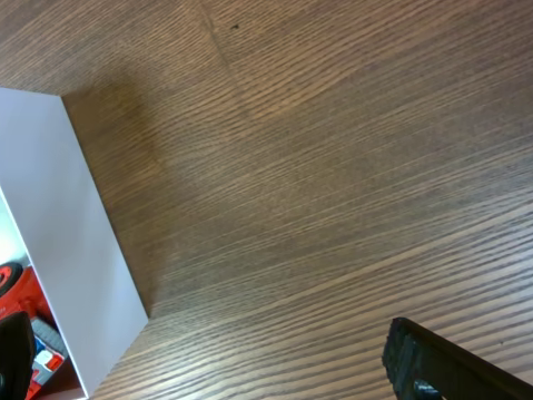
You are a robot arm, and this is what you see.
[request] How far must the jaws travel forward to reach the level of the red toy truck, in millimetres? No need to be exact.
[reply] 108 millimetres.
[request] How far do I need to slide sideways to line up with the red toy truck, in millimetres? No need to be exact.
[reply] 130 millimetres to the left.
